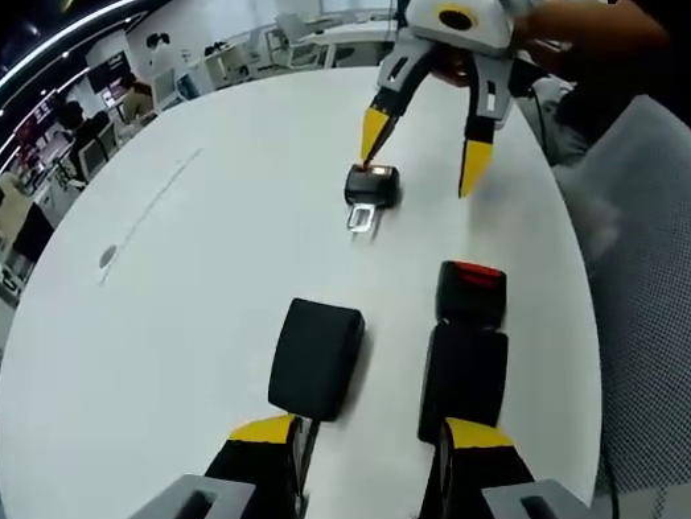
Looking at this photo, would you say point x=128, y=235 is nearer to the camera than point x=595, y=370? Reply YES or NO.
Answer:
NO
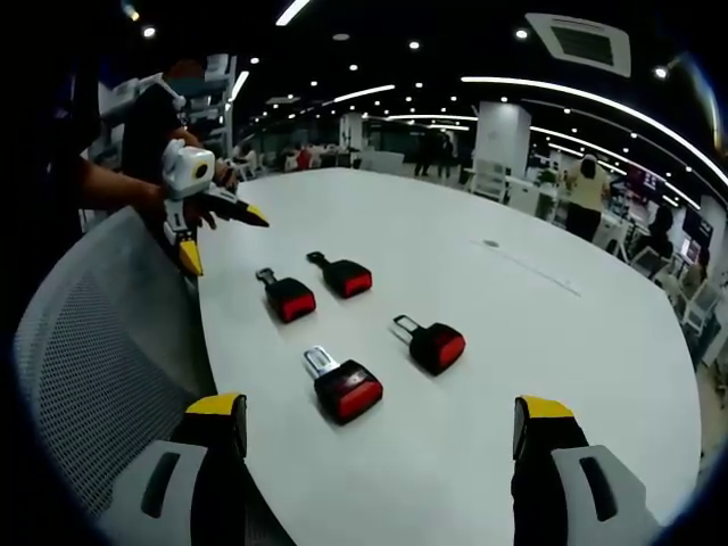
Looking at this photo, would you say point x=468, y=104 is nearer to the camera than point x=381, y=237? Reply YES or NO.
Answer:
NO
